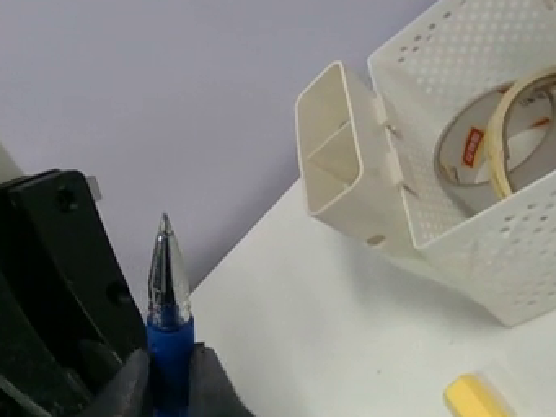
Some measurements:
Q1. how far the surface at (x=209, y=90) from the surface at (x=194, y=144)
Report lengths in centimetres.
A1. 6 cm

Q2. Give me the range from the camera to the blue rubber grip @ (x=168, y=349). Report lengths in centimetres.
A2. 13 cm

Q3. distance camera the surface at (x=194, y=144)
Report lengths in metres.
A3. 0.65 m

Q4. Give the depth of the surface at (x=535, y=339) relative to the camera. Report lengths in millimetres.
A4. 393 mm

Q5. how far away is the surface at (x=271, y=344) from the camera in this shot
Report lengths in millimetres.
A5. 559 mm

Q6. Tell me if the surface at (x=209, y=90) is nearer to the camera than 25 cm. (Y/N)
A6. N

